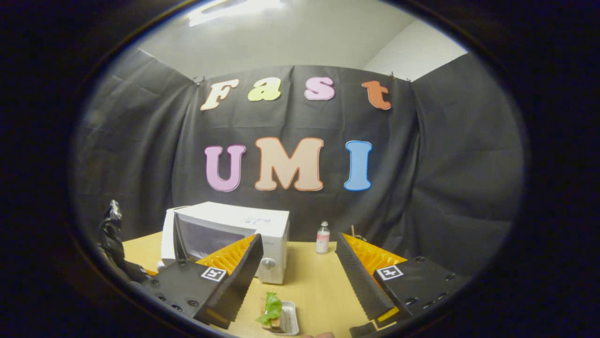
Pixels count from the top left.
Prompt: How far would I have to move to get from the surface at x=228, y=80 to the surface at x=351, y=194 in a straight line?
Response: 126.6 cm.

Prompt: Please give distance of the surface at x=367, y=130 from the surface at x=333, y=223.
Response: 63.3 cm.

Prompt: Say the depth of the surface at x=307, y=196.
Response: 77.5 cm.

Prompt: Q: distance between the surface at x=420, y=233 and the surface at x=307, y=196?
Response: 73.5 cm.

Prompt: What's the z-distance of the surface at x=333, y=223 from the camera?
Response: 77.6 cm.

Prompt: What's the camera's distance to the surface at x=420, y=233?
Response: 59.1 cm.

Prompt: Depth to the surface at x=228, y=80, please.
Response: 84.8 cm.

